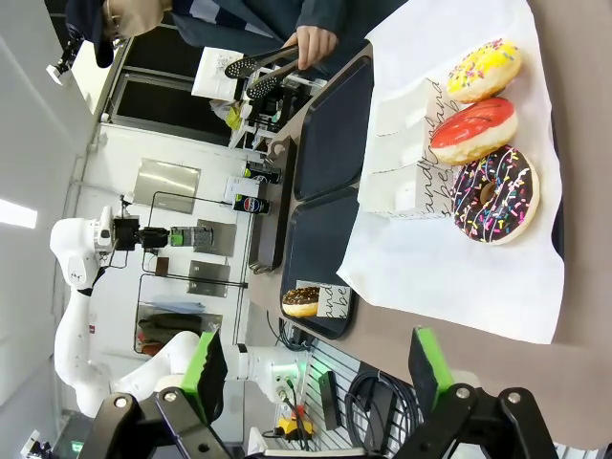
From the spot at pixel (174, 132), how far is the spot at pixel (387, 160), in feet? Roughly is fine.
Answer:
about 10 feet
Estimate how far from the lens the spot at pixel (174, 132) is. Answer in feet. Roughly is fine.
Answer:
about 10 feet
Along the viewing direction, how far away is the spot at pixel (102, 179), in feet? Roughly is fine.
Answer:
about 10 feet
